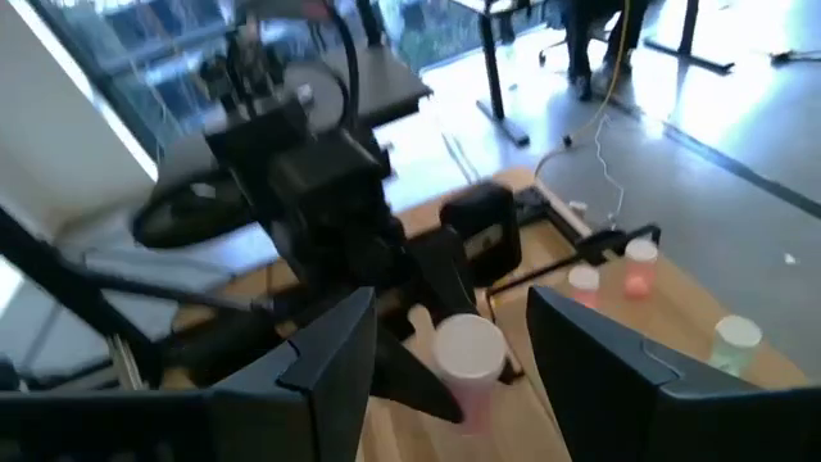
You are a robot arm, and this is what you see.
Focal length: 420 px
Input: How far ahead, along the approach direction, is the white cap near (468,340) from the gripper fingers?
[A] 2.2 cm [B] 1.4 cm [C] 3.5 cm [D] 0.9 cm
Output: [C] 3.5 cm
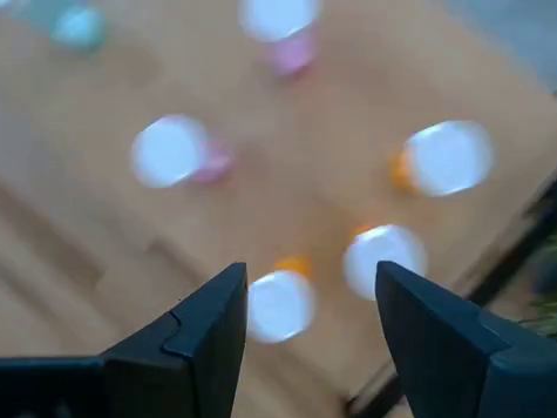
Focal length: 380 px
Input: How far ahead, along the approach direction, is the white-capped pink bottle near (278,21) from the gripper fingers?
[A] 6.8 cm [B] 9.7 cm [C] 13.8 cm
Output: [A] 6.8 cm
